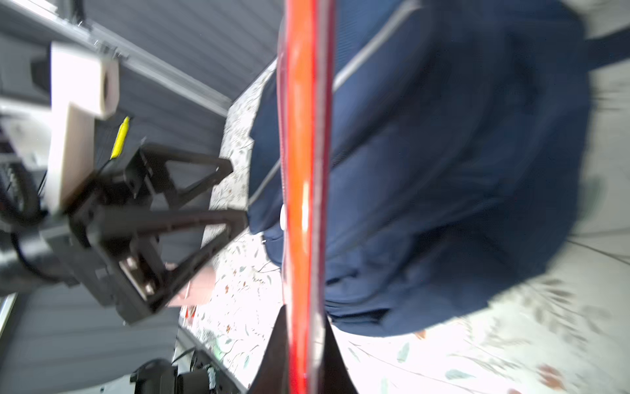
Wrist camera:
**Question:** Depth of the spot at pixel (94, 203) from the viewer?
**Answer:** 135 mm

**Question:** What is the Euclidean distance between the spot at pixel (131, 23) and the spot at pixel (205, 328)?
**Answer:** 769 mm

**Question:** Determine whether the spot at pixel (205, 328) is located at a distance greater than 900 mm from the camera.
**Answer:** no

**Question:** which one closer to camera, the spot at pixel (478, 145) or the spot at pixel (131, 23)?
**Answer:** the spot at pixel (478, 145)

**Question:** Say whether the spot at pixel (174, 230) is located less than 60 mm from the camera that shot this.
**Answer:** no

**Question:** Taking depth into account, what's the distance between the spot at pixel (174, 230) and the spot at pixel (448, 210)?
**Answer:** 173 mm

